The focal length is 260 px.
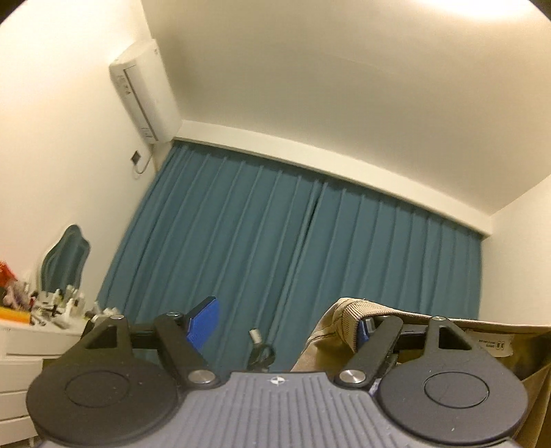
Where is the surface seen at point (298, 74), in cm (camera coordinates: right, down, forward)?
(12.8, -104.7, 138.1)

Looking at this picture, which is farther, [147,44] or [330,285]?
[330,285]

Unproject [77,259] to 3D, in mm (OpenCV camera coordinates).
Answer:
(-1363, 130, 1357)

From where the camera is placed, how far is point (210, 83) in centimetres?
161.5

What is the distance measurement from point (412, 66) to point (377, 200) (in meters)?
1.169

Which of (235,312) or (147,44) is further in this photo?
(235,312)

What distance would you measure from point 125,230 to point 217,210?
0.820 meters

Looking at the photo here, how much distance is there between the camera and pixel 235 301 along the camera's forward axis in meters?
1.784

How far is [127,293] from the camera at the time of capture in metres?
1.746

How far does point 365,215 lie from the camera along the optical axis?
6.494ft

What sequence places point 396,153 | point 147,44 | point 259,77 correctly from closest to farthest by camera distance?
point 147,44 → point 259,77 → point 396,153

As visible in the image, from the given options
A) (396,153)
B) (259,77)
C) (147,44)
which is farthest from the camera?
(396,153)

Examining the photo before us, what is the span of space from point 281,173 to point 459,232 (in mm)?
1703

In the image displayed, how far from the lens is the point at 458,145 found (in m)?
1.385

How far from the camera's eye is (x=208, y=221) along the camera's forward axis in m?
1.936

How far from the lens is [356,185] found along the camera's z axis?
203.7cm

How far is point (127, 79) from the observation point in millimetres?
1161

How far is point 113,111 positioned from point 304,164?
1.460 m

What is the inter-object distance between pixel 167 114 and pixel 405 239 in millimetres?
2121

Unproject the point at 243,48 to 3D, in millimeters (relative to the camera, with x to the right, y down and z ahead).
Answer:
(-214, -1201, 1273)

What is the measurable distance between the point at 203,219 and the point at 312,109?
1154 millimetres

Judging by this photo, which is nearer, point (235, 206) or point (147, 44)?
point (147, 44)

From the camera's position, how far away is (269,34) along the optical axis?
1.140m
